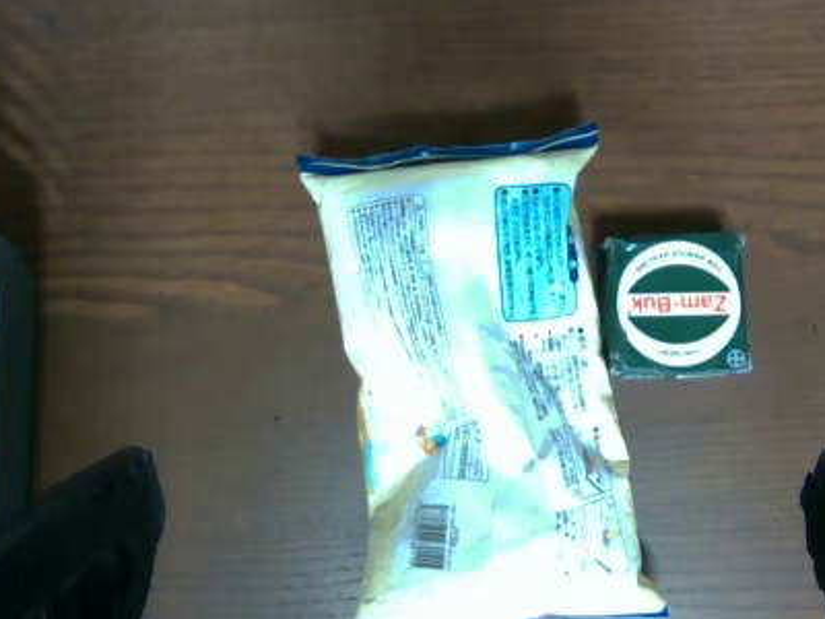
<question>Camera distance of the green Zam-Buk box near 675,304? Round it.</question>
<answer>Approximately 30 centimeters.</answer>
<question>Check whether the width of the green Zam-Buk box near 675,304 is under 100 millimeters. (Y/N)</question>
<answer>Y</answer>
